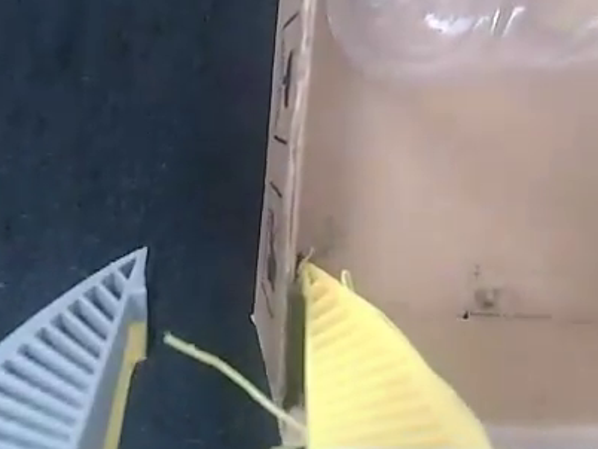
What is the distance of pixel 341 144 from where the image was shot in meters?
0.16

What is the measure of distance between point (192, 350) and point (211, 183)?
3.9 cm

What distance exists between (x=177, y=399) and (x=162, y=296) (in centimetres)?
2.5

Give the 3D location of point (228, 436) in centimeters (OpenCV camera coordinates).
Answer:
(-1.7, 5.0, 16.4)

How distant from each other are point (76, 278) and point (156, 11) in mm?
64

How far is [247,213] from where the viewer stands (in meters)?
0.16

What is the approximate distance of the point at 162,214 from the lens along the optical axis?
15.3cm

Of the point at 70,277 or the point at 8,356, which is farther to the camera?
the point at 70,277

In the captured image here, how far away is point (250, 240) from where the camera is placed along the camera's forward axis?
0.16 m

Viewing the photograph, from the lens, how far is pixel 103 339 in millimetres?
105

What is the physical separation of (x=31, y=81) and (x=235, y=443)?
9.7cm

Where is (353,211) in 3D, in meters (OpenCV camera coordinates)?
(0.013, -0.003, 0.167)

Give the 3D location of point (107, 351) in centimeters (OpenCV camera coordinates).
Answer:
(-2.9, 1.9, 10.1)

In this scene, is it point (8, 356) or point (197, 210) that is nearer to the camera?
point (8, 356)

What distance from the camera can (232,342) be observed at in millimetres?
160

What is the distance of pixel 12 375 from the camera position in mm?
93

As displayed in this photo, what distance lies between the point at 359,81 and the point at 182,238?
0.06m

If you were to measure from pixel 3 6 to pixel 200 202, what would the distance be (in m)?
0.06

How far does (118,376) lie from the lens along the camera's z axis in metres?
0.10

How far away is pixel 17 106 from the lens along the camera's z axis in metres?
0.14
